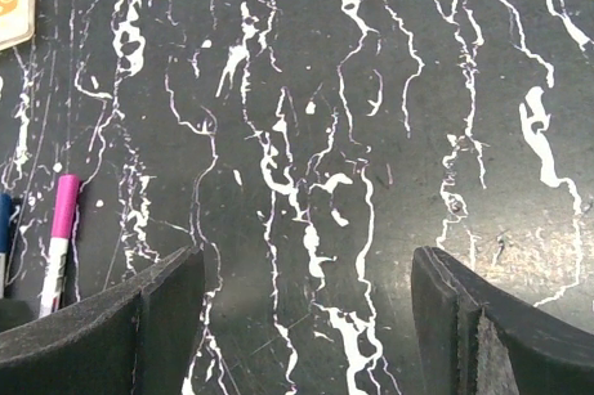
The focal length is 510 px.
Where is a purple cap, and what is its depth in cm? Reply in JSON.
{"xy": [68, 182], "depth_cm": 33.3}
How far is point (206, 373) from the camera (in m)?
0.28
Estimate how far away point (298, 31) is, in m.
0.31
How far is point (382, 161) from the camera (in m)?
0.28
